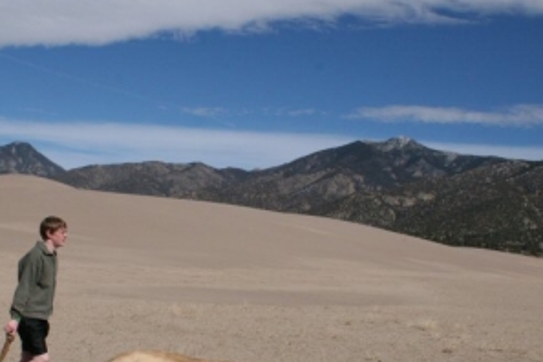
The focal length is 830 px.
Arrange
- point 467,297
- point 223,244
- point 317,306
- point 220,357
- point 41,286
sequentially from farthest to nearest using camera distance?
point 223,244 > point 467,297 > point 317,306 > point 220,357 > point 41,286

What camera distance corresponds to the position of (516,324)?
1996 cm

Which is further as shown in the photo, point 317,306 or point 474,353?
point 317,306

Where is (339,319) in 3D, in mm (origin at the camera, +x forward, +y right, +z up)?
(18575, 1523, -3120)

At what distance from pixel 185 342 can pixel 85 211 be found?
32963mm

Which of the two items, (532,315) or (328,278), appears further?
(328,278)

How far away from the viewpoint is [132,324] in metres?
15.8

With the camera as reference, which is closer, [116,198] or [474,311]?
[474,311]

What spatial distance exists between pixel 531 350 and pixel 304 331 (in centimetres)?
424

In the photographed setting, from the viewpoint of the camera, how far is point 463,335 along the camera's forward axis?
1685 centimetres

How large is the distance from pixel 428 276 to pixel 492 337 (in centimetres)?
2194

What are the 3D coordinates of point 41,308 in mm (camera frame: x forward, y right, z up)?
(7782, -2209, -1219)

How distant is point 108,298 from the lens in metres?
20.4

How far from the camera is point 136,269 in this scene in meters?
30.3

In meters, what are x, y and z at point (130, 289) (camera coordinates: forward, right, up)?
(23.44, -4.04, -3.13)

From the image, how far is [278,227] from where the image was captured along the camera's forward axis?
52084mm

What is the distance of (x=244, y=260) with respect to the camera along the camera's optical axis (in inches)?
1494

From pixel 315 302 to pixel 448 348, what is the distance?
27.5 feet

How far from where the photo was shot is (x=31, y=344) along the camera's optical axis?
7868mm

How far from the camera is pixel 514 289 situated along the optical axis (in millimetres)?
34754

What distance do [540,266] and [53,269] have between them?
50.5 m

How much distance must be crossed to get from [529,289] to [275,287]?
13.3 metres

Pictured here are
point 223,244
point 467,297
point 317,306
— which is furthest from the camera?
point 223,244
